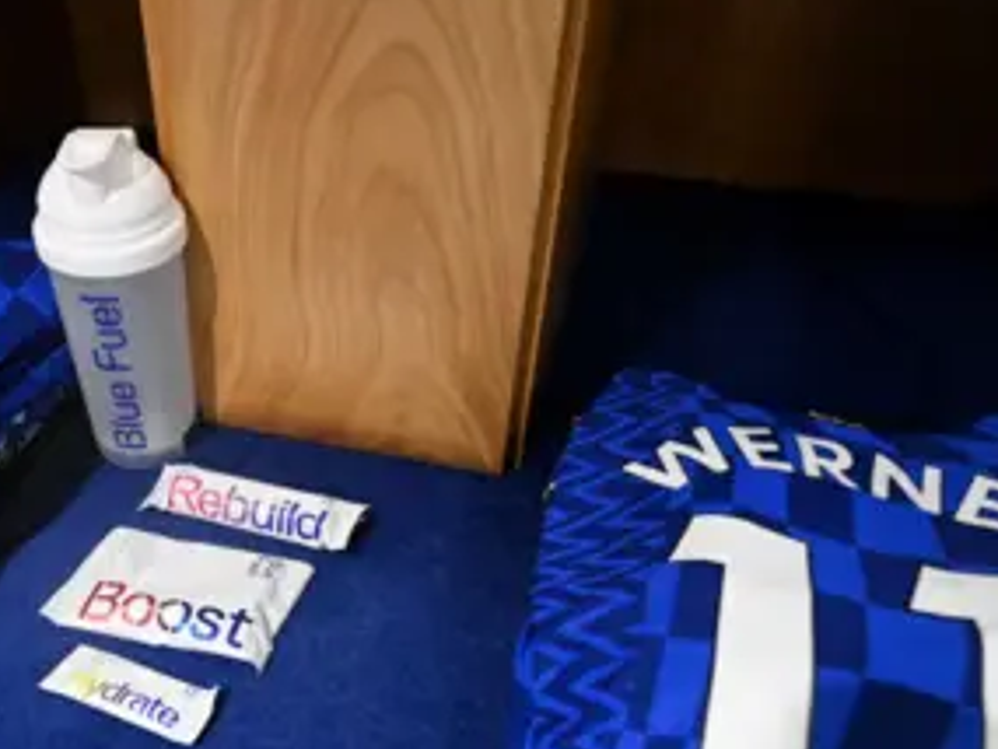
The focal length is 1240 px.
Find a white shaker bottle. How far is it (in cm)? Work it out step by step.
Pixel: (120, 292)
Opposite edges: (92, 127), (152, 463)
Apparent span = √((152 − 92)² + (463 − 127)²) = 341 px
True span ≈ 21.5 cm
Distance = focal length × true span / apparent span = 1240 × 21.5 / 341 = 78.2 cm
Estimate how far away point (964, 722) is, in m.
0.564
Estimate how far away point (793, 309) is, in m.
1.056
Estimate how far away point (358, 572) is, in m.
0.813
